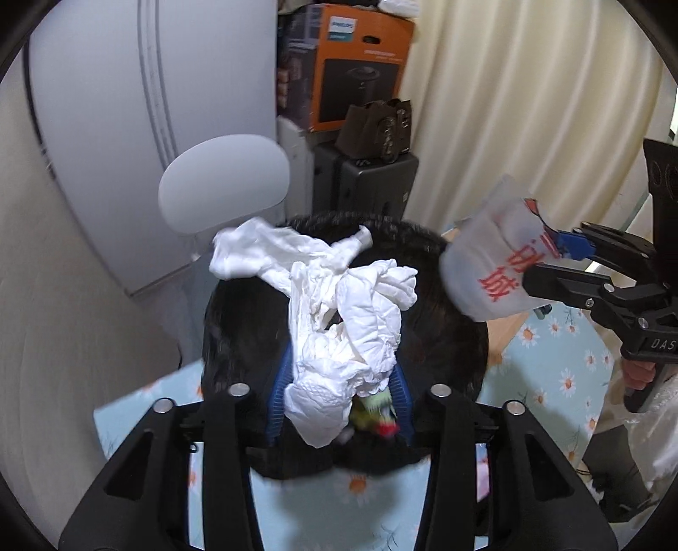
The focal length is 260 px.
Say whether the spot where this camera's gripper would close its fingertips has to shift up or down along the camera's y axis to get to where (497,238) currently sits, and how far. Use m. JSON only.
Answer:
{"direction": "up", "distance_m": 0.053}

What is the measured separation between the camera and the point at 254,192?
754mm

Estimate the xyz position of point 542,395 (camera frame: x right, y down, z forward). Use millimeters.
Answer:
(370, 218, 328)

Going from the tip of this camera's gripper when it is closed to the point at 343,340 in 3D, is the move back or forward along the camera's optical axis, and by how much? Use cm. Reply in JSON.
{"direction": "back", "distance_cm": 3.8}

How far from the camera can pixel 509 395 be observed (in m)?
0.33

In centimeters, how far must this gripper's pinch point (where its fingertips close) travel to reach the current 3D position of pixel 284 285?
4.4

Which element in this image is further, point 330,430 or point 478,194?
point 478,194

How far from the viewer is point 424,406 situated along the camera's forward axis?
0.07 meters

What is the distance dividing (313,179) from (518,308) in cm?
110.1

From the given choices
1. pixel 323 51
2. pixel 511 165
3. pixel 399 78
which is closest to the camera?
pixel 323 51

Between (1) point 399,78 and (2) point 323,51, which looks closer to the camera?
(2) point 323,51

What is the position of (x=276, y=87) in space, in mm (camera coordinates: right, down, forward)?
(-279, -843, 927)

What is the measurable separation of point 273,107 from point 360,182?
1.785 ft

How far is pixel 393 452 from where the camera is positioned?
14.1cm

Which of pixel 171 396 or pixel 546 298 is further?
pixel 171 396

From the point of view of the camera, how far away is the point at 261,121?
0.97 meters

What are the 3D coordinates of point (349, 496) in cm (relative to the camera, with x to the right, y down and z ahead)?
(1.3, 27.7, 24.0)

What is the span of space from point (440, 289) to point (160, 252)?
4.264 feet

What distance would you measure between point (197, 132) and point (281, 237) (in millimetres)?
1019

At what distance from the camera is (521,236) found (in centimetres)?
10.4

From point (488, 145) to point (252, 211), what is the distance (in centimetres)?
87.1

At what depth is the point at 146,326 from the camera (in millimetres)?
783

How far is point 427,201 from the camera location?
1.15 m

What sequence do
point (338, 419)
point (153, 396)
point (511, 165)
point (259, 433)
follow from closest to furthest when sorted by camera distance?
point (259, 433), point (338, 419), point (153, 396), point (511, 165)

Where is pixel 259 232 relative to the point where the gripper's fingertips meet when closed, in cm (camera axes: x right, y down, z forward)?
(-4.6, -6.0, 1.7)

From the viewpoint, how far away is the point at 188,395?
0.30m

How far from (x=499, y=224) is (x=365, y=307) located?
3.17 inches
